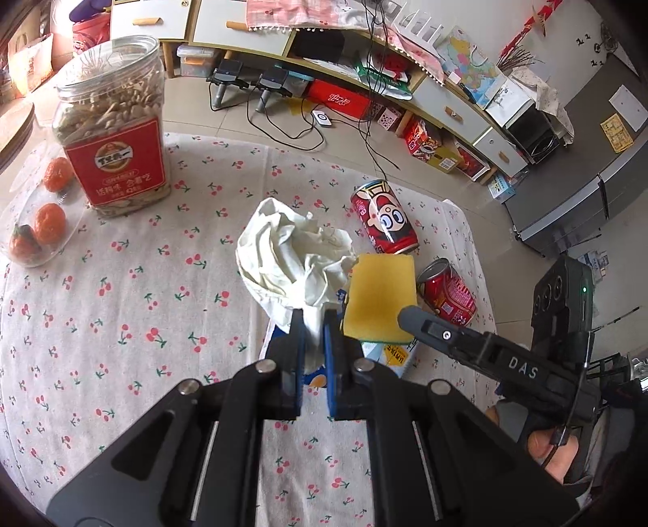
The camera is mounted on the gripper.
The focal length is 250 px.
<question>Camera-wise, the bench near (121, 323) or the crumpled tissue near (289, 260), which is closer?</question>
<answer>The crumpled tissue</answer>
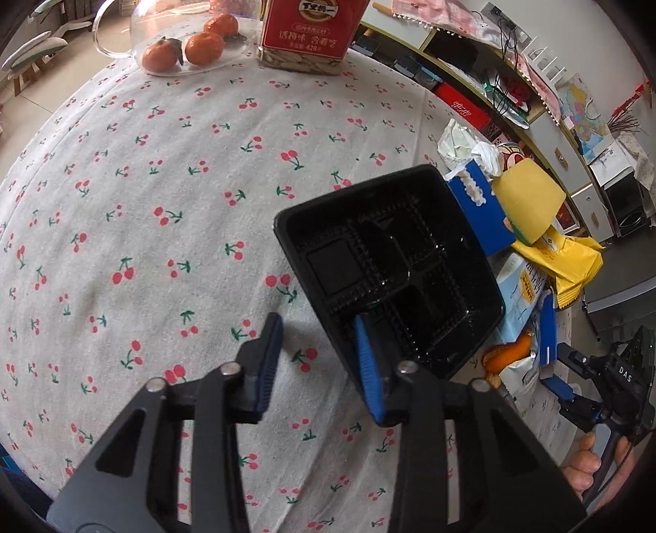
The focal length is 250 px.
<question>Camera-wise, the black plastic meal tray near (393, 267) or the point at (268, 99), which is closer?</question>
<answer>The black plastic meal tray near (393, 267)</answer>
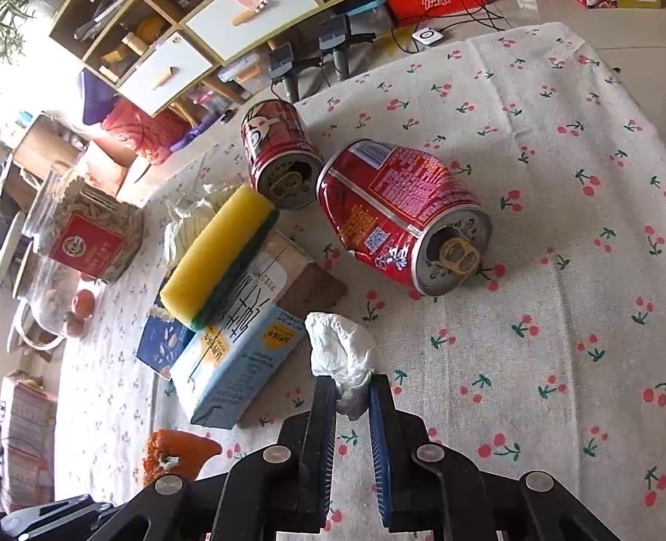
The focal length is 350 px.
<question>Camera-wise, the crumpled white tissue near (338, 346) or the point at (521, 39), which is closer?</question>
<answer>The crumpled white tissue near (338, 346)</answer>
